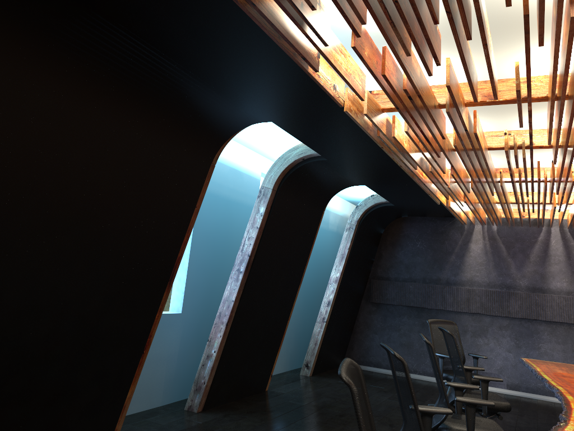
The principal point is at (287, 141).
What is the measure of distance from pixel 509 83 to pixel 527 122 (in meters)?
2.06

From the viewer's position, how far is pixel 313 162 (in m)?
6.15

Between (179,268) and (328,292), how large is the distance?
3348 millimetres

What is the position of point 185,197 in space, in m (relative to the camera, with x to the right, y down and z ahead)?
(-0.97, 0.53, 4.71)

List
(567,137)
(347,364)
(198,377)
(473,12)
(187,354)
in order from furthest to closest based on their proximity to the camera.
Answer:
(187,354) → (198,377) → (567,137) → (473,12) → (347,364)

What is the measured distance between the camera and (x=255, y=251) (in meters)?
6.09

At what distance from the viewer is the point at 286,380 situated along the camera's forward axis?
8049 millimetres

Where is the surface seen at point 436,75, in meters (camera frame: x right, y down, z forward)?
(1.42, -0.63, 4.65)

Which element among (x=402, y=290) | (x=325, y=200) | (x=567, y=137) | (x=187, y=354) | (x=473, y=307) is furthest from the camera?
(x=402, y=290)

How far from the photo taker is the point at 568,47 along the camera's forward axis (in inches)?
104

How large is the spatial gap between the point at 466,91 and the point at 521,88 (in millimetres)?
445

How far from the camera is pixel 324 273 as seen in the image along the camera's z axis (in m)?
10.6

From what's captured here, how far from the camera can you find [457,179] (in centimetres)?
596

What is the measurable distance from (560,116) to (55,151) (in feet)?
11.9

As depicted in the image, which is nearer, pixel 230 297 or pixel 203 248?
pixel 230 297

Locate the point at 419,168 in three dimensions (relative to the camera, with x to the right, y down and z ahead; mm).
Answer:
(1621, 331, 6035)

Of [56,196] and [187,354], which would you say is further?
[187,354]

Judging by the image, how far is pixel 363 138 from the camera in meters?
5.01

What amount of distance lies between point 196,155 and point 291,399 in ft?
13.4

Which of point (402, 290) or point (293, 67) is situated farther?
point (402, 290)

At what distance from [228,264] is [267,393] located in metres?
1.89

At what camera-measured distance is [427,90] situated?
145 inches

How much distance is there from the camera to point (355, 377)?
91.5 inches
